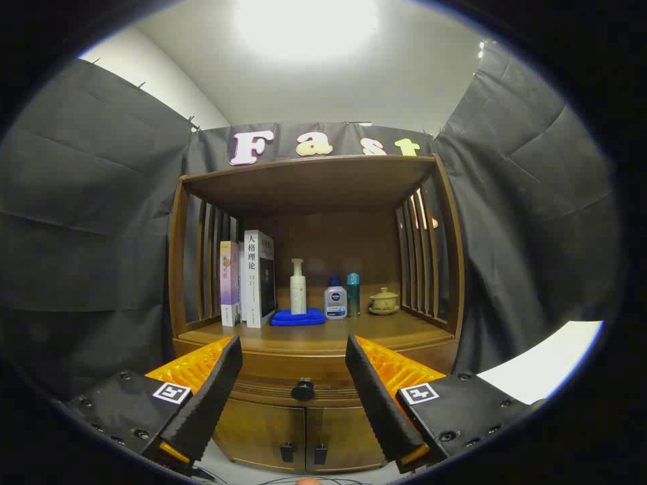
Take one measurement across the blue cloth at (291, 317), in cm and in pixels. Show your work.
Physical size: about 12.7 cm
Edges: (273, 318), (324, 316)
Size in the image = sqrt((324 - 273)^2 + (318 - 316)^2) = 51 px
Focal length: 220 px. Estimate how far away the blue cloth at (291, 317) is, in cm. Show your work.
Distance = focal length * physical size / size in the image = 220 * 12.7 / 51 = 54.8 cm
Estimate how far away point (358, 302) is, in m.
0.58
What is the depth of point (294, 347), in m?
0.36
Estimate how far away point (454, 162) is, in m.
1.19
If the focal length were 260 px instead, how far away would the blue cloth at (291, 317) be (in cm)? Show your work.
Distance = focal length * physical size / size in the image = 260 * 12.7 / 51 = 64.7 cm
